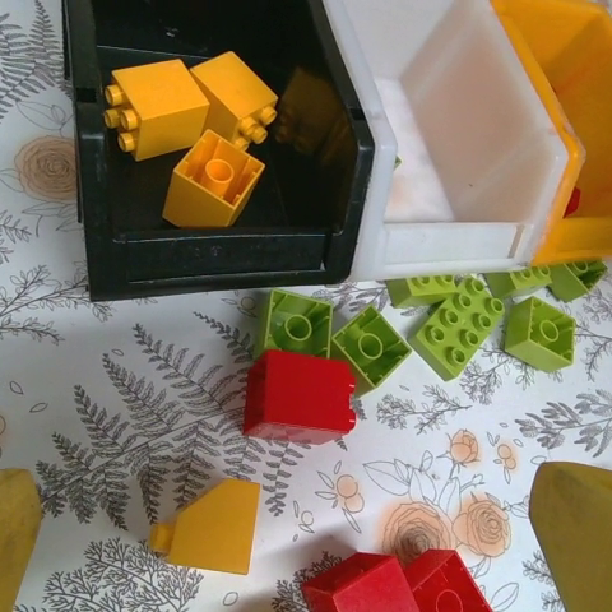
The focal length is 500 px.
How far are the black bin @ 221,249 and the single yellow brick @ 213,525 from each other? (Unit: centimetres) Tell me briefly.
Answer: Roughly 10.9 cm in a straight line.
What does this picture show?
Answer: It shows colourful toy bricks and open bins on a surface with a floral and fern pattern.
the loose red brick @ 298,397 how wide
(Unit: centimetres) Tell me briefly.
Answer: About 4.6 cm across.
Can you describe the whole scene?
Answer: Black, white and orange-yellow open bins stand side by side on a white surface printed with ferns and flowers. Yellow bricks sit in the black bin, while green, red and yellow bricks lie loose in front of the bins. Two yellowish gripper fingers are visible at the left and right edges.
how far is the loose red brick @ 298,397 from the loose green bricks @ 427,328 in real life
(Unit: centimetres) Tell me briefly.
Answer: Straight line: 10.0 cm.
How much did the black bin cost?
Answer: I can't tell from the photo.
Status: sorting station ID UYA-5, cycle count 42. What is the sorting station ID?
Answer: UYA-5
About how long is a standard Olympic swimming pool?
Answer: An Olympic swimming pool is 50 metres long.
